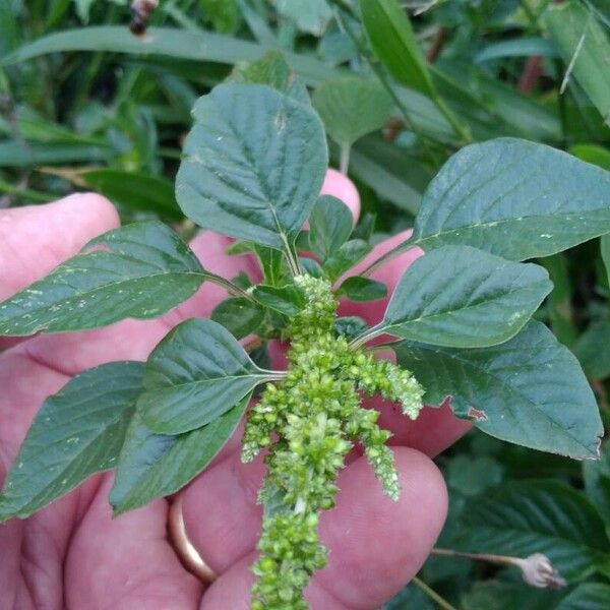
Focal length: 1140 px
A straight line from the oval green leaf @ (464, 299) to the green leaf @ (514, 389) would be 0.020 m long.
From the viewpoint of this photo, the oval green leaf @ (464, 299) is 0.217 m away.
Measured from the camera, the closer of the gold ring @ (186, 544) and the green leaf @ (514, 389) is the green leaf.
